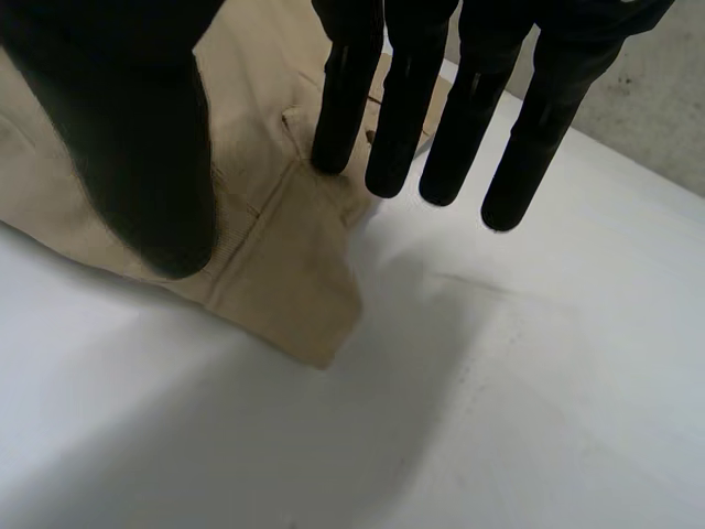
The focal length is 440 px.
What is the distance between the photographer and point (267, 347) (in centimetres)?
13.6

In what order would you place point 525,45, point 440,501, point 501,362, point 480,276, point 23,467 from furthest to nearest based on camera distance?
1. point 525,45
2. point 480,276
3. point 501,362
4. point 440,501
5. point 23,467

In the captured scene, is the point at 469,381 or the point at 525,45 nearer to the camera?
the point at 469,381

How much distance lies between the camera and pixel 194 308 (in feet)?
0.457

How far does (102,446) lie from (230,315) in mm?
50

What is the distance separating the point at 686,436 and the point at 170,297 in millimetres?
202

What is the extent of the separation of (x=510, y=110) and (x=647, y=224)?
0.226 meters

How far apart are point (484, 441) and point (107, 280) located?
0.421 ft

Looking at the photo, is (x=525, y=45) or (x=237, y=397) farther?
(x=525, y=45)

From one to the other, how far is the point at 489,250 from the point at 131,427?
185mm

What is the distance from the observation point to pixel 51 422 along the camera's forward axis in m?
0.101

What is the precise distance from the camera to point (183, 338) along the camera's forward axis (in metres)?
0.130

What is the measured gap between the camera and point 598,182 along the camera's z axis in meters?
0.413

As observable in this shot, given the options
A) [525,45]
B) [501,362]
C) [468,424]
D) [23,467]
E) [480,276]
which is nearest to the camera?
[23,467]

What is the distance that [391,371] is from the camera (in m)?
0.145

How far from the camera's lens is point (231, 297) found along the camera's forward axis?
0.142 meters

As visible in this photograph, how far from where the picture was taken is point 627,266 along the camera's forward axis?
0.913 ft

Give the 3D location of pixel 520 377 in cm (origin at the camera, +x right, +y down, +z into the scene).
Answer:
(6.5, 4.4, 16.4)

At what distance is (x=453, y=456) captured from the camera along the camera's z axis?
0.128 meters

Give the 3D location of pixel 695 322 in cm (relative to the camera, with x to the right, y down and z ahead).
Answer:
(20.3, 3.6, 25.1)

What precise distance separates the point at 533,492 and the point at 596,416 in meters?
0.053

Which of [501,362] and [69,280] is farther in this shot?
[501,362]

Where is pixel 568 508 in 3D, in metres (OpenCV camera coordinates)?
(0.065, 0.074, 0.128)
